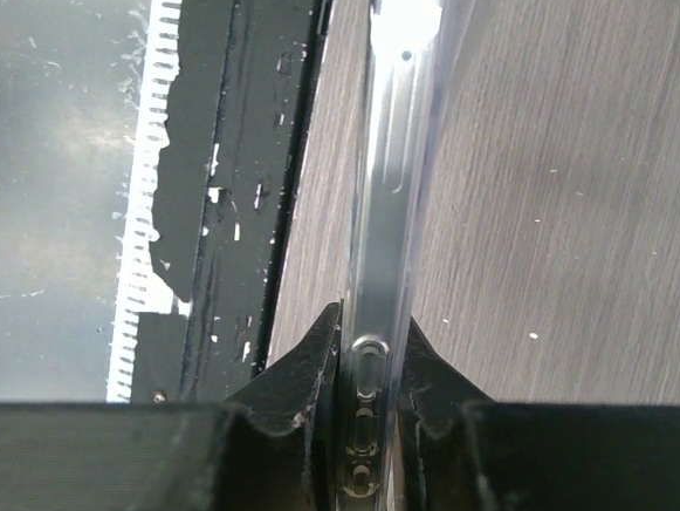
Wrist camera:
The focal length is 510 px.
pixel (184, 172) distance from lens	0.40 m
pixel (301, 392) distance from lens	0.09 m
pixel (626, 396) distance from lens	0.33 m
pixel (217, 96) distance from lens	0.39 m
pixel (63, 2) distance from lens	0.41 m
pixel (225, 90) distance from lens	0.39 m
camera-to-pixel (386, 2) distance	0.07 m
distance from pixel (225, 90) to pixel (63, 2)	0.15 m
